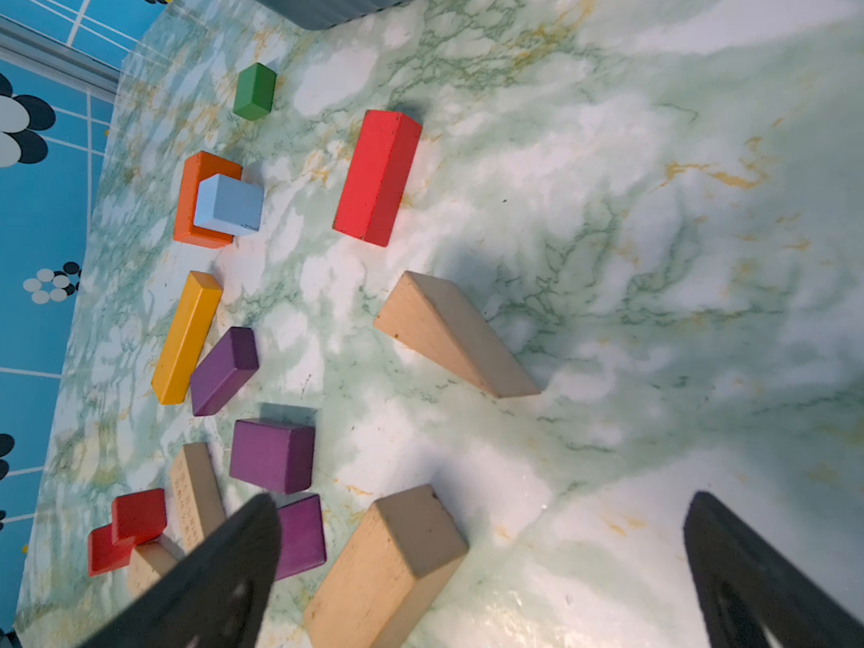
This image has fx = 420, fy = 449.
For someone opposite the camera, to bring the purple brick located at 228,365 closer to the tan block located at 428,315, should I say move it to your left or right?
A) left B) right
A) left

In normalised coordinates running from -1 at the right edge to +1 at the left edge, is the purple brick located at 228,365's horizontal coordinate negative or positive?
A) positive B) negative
A) positive

